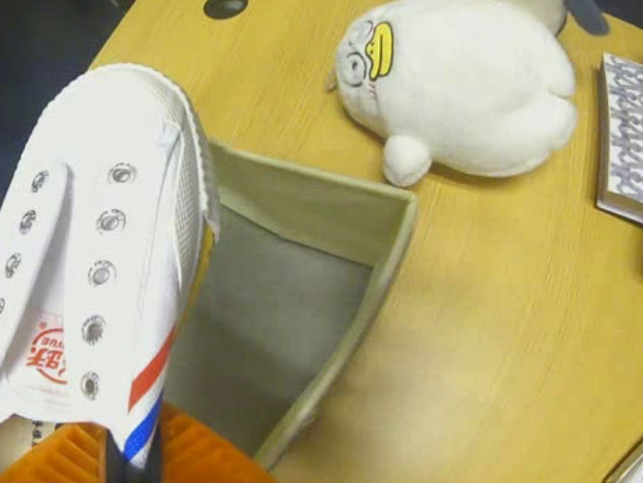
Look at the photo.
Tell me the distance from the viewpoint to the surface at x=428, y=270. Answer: about 36.0 centimeters
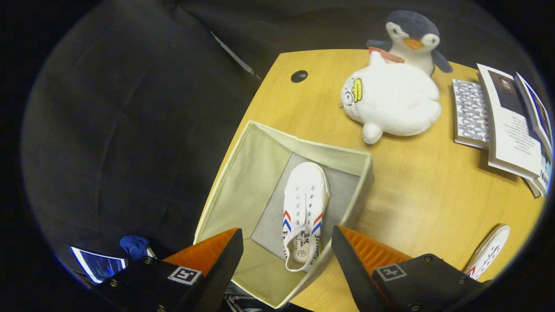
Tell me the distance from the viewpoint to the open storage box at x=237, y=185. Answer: about 31.2 centimeters
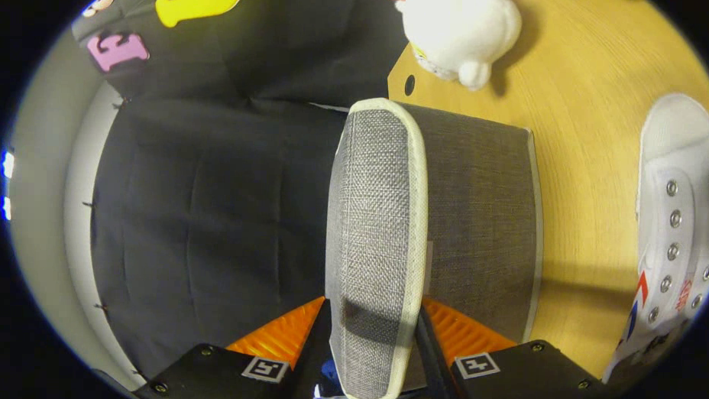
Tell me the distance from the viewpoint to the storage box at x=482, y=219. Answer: about 14.9 centimeters
